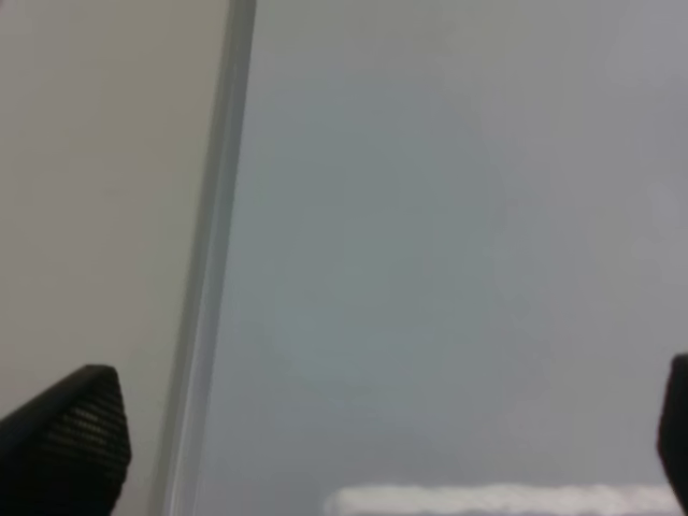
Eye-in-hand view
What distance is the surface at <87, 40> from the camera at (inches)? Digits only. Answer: 20.6
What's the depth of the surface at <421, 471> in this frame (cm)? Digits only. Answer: 37.0
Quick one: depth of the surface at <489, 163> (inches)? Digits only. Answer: 17.7
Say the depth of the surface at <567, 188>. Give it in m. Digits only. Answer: 0.439
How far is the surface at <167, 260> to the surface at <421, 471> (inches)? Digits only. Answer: 8.3
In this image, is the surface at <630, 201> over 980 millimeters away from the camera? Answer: nope
